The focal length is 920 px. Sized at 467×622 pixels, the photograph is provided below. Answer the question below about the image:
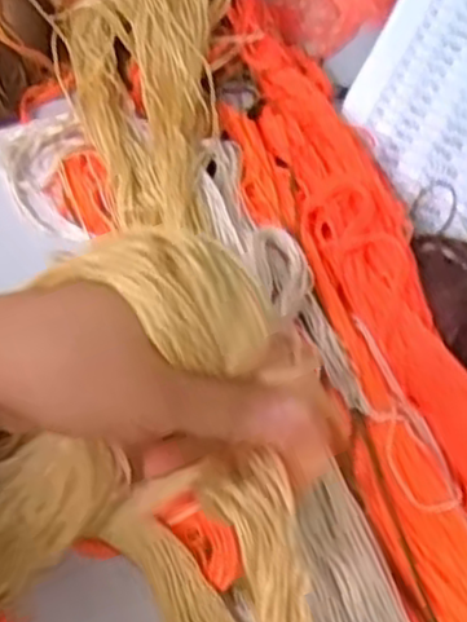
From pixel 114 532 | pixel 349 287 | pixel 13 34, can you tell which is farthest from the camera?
pixel 13 34

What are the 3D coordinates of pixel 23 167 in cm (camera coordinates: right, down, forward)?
(-11.9, -8.2, 51.2)

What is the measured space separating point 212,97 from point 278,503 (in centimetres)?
26.9

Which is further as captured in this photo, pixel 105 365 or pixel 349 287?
pixel 349 287

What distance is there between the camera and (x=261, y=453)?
354 millimetres

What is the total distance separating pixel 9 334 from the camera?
0.308 m

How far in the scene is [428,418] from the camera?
0.428 m

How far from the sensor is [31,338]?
308mm

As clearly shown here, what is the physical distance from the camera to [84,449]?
35.5cm

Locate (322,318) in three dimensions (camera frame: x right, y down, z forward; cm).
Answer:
(4.2, 0.4, 45.3)

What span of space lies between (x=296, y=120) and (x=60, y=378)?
9.95 inches

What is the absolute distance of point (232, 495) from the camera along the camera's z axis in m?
0.341

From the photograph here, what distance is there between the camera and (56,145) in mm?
511

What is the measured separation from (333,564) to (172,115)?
251 mm

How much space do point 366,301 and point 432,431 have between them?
0.072 m

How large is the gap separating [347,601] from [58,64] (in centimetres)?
33.8

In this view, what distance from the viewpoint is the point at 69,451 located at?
1.169ft

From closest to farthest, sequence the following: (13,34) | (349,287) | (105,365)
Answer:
(105,365) → (349,287) → (13,34)

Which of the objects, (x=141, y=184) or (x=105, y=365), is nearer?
(x=105, y=365)

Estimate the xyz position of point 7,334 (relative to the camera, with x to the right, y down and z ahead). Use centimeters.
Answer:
(-7.7, 0.8, 30.8)

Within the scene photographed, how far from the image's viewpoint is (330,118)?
1.664 feet

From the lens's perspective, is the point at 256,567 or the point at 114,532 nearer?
the point at 256,567

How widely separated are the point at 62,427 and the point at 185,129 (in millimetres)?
221
